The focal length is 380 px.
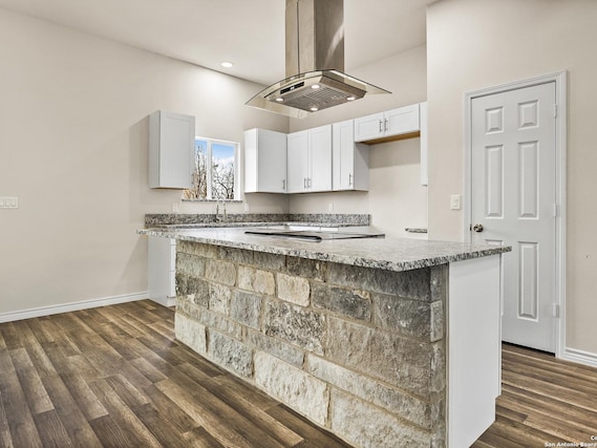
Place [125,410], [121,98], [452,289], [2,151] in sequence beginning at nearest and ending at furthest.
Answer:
1. [452,289]
2. [125,410]
3. [2,151]
4. [121,98]

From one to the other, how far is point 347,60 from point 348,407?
14.3ft

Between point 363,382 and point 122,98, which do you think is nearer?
point 363,382

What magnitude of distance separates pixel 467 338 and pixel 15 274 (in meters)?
4.02

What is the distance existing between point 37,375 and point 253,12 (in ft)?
11.4

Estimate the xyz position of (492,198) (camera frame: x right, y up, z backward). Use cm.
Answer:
(156, 20, -305)

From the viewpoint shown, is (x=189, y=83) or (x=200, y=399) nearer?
(x=200, y=399)

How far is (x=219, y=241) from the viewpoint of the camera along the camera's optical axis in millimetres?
1969

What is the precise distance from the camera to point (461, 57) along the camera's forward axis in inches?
126

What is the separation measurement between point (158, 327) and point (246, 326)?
1.47 meters

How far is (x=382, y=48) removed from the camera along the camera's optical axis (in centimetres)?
451

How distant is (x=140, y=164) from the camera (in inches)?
177

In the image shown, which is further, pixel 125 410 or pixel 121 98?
pixel 121 98

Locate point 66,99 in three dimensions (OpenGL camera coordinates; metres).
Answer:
(-2.42, 1.30, -3.94)

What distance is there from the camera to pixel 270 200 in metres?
5.85

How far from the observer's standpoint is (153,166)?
448 cm

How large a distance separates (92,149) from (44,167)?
50 centimetres

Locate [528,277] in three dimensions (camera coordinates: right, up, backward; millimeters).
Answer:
(1748, -407, -2877)

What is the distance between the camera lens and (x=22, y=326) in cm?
343

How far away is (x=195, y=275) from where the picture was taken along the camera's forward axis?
2.78 metres

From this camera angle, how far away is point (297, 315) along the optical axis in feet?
6.25

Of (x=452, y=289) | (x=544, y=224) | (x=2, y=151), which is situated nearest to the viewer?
(x=452, y=289)

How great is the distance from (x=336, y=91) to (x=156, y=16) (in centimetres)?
235
